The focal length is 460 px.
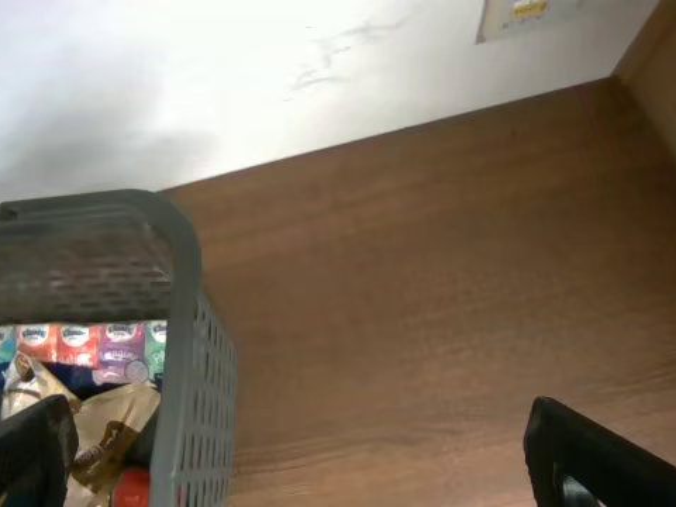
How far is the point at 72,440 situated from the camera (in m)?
0.092

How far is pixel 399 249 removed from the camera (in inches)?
24.11

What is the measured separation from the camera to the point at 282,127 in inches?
24.81

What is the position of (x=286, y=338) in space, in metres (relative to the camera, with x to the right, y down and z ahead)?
(-0.066, 0.107, 0.575)

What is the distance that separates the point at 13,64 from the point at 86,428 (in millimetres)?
389

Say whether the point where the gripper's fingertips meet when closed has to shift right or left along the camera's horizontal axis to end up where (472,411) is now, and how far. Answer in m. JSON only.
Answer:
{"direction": "right", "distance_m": 0.157}

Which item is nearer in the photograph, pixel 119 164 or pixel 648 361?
pixel 648 361

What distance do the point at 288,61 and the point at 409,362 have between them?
38.3 cm

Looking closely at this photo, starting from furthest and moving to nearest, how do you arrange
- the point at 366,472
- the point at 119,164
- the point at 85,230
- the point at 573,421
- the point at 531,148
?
the point at 531,148, the point at 119,164, the point at 366,472, the point at 85,230, the point at 573,421

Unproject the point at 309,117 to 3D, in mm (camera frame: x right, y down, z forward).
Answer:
(-41, -187, 626)

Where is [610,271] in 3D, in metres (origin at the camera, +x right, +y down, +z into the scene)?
(0.330, 0.021, 0.580)

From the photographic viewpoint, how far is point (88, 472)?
44.1 centimetres

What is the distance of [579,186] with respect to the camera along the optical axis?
63.1cm

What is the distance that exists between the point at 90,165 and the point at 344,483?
0.520m

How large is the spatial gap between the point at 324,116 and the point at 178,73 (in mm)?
205

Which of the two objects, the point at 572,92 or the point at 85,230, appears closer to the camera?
the point at 85,230

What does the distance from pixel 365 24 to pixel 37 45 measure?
34.6cm

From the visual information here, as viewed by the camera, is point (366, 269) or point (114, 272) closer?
point (114, 272)

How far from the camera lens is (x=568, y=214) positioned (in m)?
0.616

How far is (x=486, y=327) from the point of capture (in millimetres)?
562

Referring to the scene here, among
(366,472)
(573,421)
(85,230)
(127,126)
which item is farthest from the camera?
(127,126)

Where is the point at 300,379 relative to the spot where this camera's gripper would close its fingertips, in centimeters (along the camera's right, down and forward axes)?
(-3.8, 11.8, 45.8)

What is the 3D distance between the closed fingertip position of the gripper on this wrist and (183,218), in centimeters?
26.6

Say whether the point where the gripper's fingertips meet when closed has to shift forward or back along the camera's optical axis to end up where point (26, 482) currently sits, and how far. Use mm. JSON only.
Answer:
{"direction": "back", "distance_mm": 18}

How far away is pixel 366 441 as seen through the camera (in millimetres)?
519

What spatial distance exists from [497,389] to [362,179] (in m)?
0.325

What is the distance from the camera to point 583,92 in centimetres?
69.4
